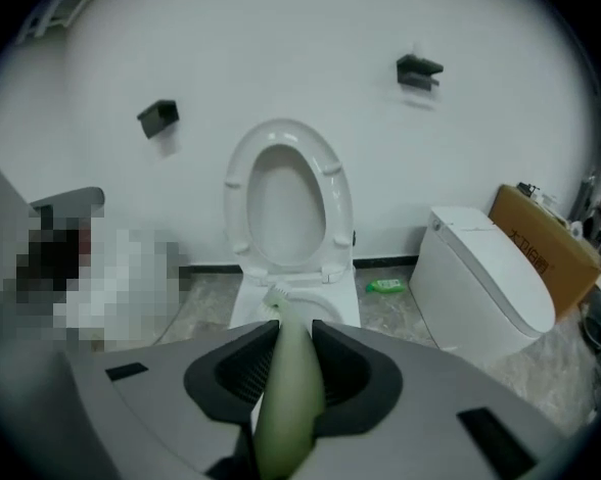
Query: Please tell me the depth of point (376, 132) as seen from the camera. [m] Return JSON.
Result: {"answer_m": 0.561}
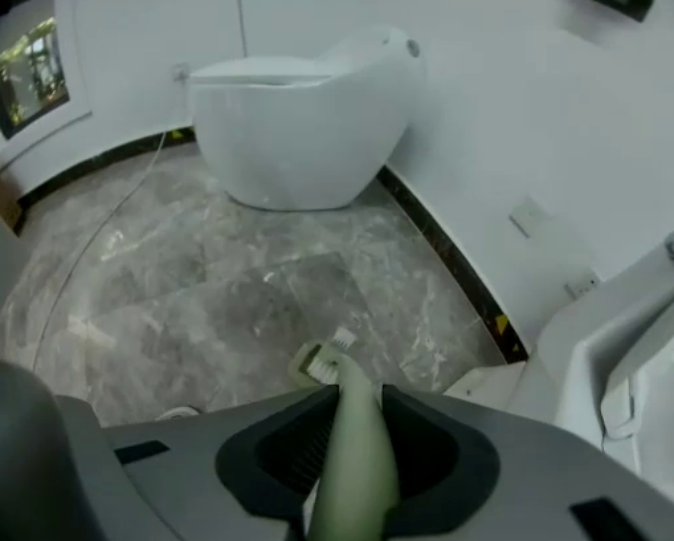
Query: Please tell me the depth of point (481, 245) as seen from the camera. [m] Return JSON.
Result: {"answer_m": 0.561}
